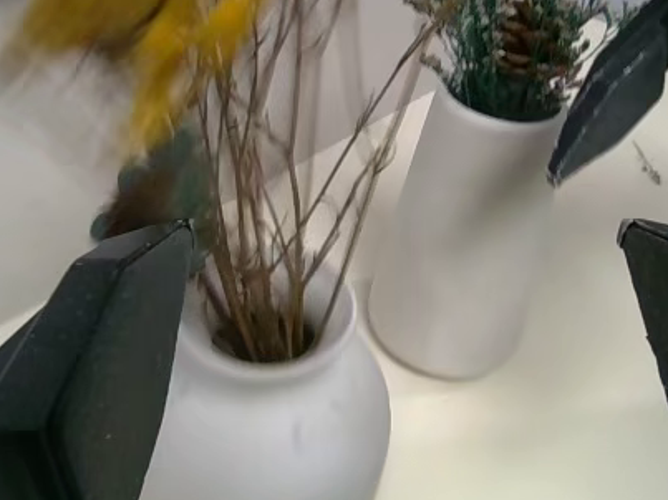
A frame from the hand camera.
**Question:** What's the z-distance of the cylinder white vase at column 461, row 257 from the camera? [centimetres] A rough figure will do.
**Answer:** The camera is 28 cm from the cylinder white vase at column 461, row 257.

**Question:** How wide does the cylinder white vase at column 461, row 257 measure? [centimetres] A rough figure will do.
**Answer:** Maybe 7 cm.

